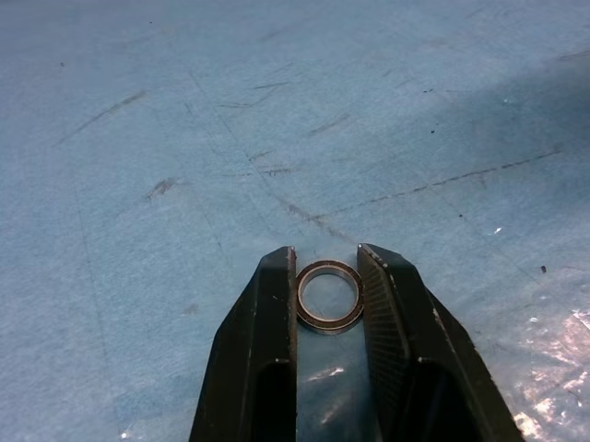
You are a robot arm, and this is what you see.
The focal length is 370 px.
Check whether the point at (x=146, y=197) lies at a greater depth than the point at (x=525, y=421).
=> yes
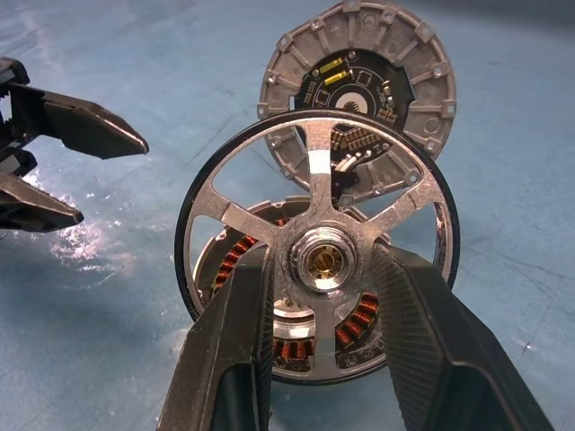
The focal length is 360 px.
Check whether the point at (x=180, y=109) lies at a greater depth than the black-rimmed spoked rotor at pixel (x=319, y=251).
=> yes
